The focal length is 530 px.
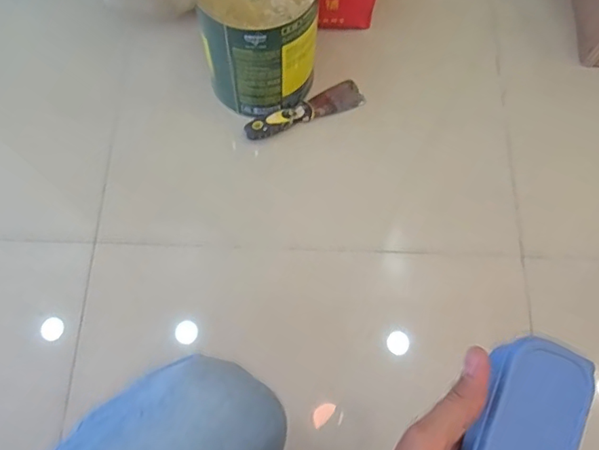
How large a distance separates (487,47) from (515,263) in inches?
14.17

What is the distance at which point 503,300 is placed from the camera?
69.3 cm

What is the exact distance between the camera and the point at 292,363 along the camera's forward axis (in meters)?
0.698

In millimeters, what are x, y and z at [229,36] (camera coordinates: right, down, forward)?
(-86, -230, 639)

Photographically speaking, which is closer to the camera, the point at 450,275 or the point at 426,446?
the point at 426,446

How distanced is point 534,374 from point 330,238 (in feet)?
1.527

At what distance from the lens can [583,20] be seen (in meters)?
0.826

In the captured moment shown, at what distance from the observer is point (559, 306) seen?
28.61 inches

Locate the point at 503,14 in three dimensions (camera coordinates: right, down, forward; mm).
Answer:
(335, -347, 872)

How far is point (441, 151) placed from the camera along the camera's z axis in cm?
79.0

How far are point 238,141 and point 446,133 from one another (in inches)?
12.35

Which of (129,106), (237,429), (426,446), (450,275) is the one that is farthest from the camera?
(129,106)

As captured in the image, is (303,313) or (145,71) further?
(145,71)

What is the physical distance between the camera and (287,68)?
70.8cm

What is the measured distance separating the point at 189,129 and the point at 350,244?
0.289 m

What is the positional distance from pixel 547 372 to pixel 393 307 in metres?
0.412

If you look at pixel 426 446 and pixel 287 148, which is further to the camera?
pixel 287 148

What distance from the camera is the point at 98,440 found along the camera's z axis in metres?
0.361

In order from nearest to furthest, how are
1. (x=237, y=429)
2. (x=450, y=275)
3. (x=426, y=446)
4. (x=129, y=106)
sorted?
(x=426, y=446) → (x=237, y=429) → (x=450, y=275) → (x=129, y=106)

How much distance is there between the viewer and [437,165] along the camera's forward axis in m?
0.783

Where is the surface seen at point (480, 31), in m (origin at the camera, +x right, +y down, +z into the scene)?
(0.294, -0.315, 0.860)

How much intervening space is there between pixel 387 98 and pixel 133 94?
0.390 metres

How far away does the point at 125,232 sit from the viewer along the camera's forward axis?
73.4 centimetres
